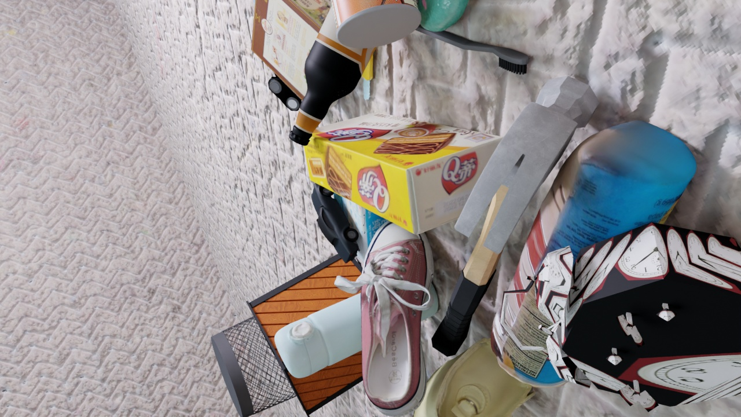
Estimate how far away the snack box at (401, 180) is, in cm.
55.4
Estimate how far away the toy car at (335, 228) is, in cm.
69.4
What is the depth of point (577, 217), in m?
0.360
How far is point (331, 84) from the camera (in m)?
0.526
